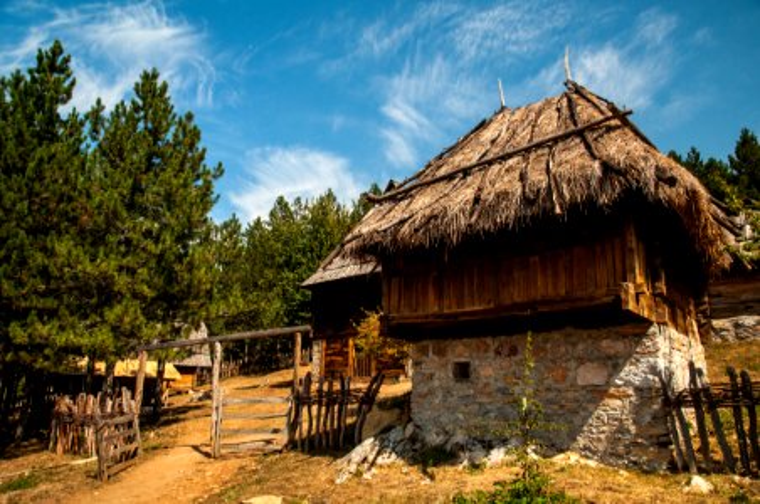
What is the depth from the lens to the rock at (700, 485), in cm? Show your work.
Edges: (685, 486), (714, 490)
Physical size across the view ~ 33.5 cm
Apparent size = sqrt((714 - 685)**2 + (490 - 486)**2) = 29 px
Focal length ~ 550 px
Depth = focal length * physical size / apparent size = 550 * 33.5 / 29 = 635.3 cm
